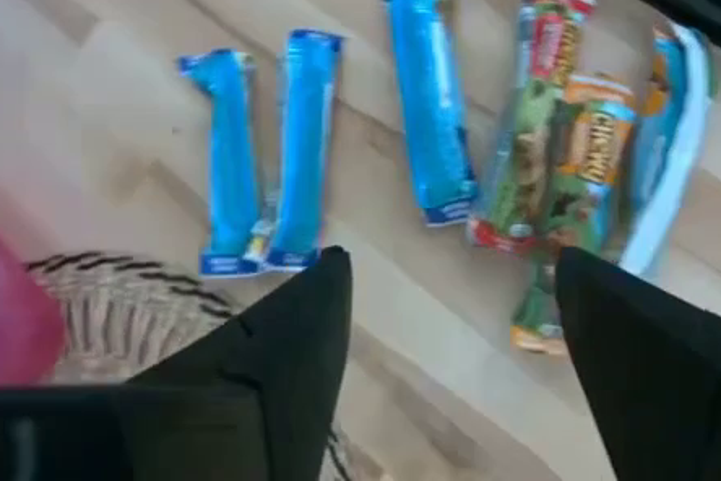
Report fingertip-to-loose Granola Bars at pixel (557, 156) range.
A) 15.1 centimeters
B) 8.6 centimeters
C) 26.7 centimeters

A) 15.1 centimeters

